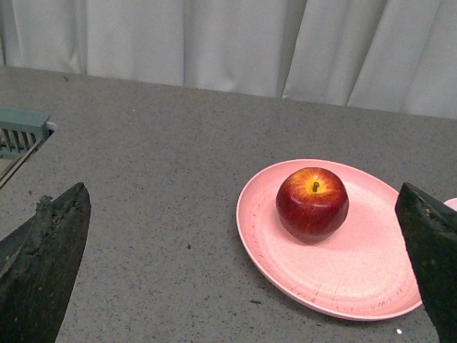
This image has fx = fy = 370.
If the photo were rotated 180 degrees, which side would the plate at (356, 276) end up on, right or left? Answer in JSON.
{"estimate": "left"}

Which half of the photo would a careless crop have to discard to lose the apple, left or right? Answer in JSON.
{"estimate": "right"}

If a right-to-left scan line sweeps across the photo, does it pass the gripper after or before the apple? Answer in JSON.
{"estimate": "after"}

